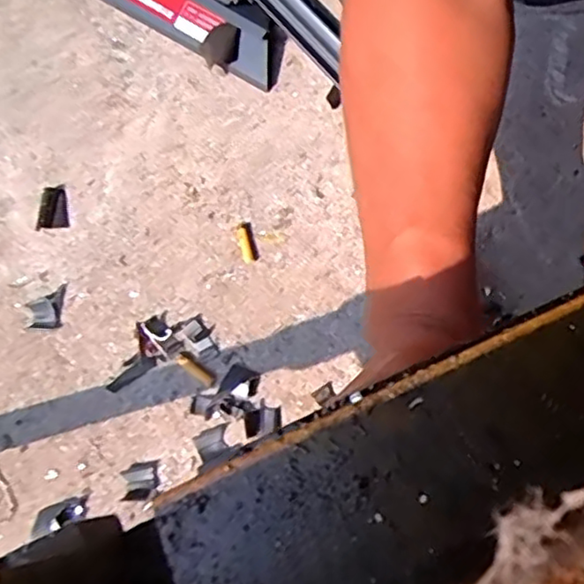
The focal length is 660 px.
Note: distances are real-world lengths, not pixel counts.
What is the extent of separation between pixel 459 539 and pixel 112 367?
448 millimetres

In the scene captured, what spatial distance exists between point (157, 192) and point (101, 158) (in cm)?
5.9

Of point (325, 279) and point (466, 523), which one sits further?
point (325, 279)

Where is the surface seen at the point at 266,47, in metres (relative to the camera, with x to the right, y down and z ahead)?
(-0.021, -0.213, 0.563)

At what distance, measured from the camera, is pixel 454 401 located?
0.420ft

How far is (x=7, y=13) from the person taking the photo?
2.046 feet

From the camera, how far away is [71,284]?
0.554 m

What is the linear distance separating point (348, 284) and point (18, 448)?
273 millimetres

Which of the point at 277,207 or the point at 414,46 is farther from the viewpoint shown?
the point at 277,207

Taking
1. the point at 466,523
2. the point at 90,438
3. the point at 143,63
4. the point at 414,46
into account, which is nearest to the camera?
the point at 466,523

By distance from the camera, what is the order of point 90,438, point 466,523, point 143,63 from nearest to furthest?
1. point 466,523
2. point 90,438
3. point 143,63

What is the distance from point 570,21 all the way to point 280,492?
55.9 cm

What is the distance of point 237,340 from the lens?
529 millimetres

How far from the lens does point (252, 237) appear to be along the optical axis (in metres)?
0.547

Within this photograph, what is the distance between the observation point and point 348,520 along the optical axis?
12.6 cm

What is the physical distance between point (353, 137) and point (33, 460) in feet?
1.161

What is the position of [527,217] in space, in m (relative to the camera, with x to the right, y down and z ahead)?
(0.191, -0.060, 0.509)

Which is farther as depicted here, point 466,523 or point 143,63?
point 143,63

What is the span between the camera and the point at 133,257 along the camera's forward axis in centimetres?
55.7

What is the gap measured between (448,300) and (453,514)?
0.546 feet

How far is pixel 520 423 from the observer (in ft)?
0.408

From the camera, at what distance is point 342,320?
0.522 metres

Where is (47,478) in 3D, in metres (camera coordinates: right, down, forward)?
(-0.175, 0.134, 0.522)
